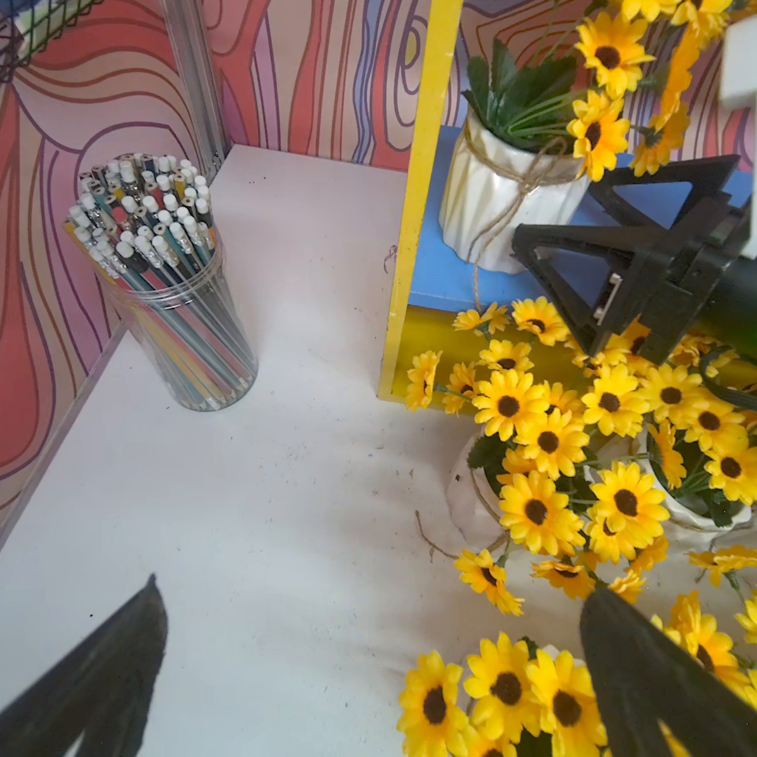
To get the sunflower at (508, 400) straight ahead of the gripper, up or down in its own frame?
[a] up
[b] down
[b] down

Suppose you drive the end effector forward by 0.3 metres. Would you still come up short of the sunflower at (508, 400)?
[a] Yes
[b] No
[b] No

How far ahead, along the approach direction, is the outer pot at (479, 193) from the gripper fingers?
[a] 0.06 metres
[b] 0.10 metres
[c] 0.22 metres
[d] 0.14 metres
[c] 0.22 metres

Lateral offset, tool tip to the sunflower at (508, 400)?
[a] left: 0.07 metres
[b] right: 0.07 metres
[b] right: 0.07 metres

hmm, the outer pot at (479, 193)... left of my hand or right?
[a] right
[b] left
[a] right

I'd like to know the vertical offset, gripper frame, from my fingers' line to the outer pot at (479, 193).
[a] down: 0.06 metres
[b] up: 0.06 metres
[b] up: 0.06 metres

